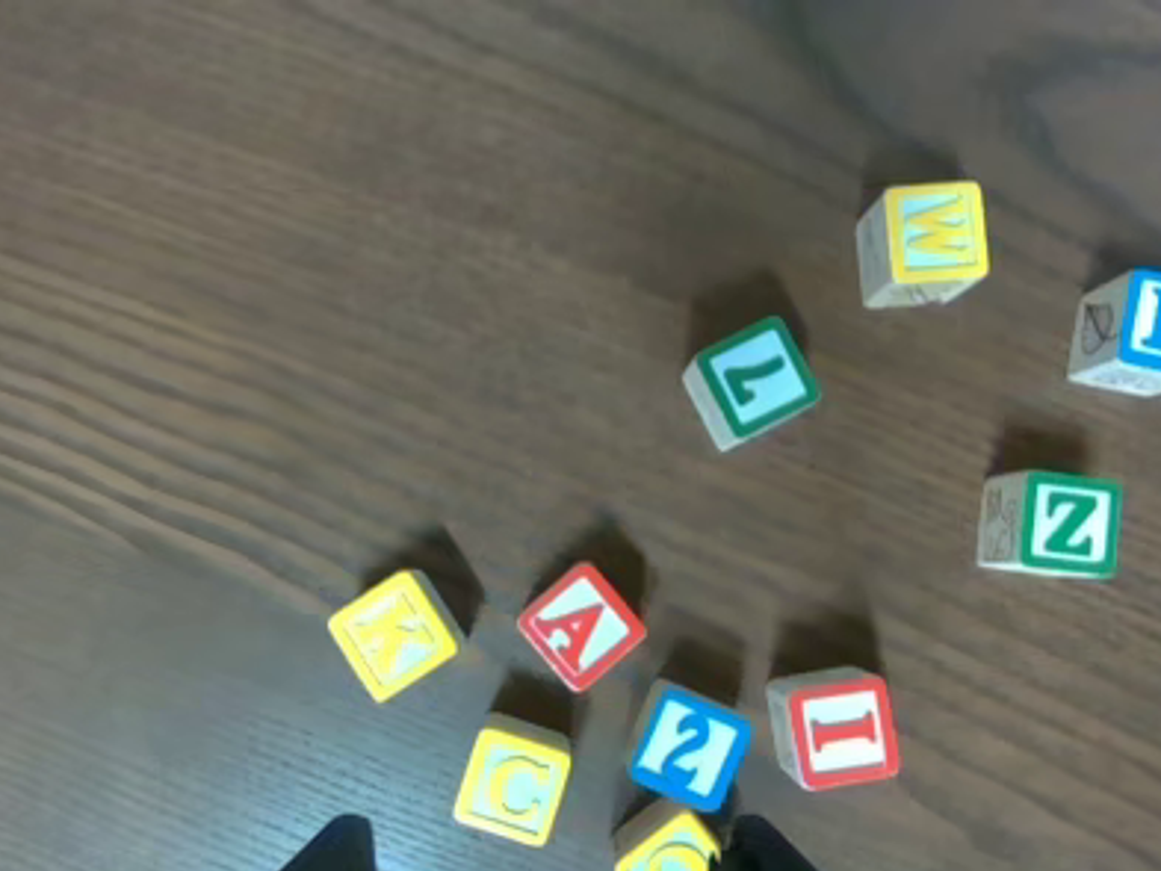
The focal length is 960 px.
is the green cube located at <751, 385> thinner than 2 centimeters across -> nope
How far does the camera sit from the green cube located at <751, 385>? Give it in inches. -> around 11.6 inches
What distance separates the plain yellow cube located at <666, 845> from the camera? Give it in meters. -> around 0.290 meters
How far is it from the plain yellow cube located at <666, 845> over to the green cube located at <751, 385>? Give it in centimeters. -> around 14.2 centimeters
